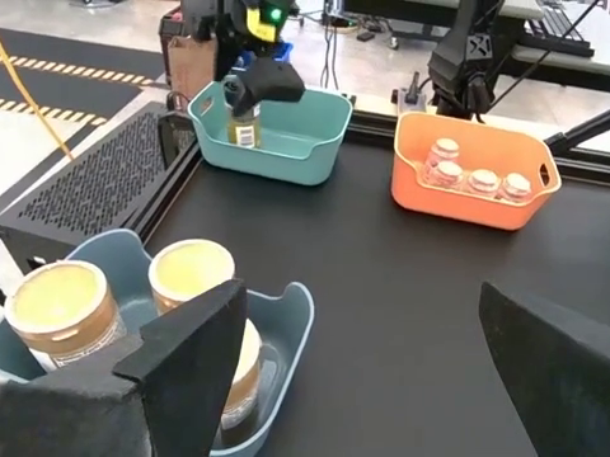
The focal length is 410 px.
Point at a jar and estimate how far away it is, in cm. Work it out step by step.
Location: (516, 188)
Opposite edges: (502, 183), (531, 193)
Apparent size = sqrt((531 - 502)**2 + (193 - 183)**2) = 31 px
True size ~ 3.6 cm
Depth = focal length * true size / apparent size = 410 * 3.6 / 31 = 47.6 cm
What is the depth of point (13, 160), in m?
1.88
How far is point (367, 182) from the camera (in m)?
0.59
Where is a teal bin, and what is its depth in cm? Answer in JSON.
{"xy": [304, 126], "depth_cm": 63.6}
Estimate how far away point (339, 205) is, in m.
0.54
